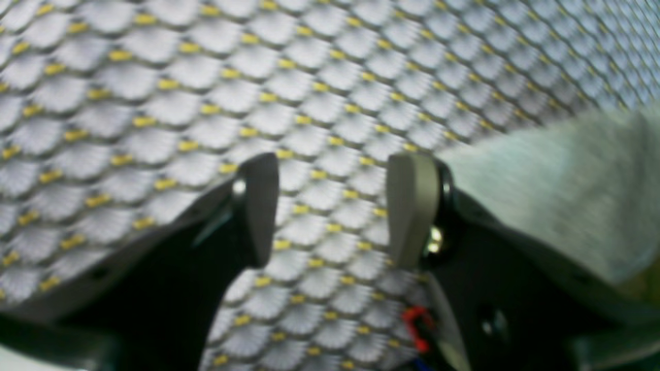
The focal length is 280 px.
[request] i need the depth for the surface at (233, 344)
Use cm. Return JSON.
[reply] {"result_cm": 19}
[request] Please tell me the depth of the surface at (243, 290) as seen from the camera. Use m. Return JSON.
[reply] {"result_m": 0.19}
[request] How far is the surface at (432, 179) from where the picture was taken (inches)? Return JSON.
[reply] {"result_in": 3}
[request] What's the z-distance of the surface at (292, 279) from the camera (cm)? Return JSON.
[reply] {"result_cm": 20}
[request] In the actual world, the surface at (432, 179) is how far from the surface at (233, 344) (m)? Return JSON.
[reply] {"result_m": 0.18}
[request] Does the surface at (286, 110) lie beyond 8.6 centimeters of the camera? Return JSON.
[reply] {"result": true}
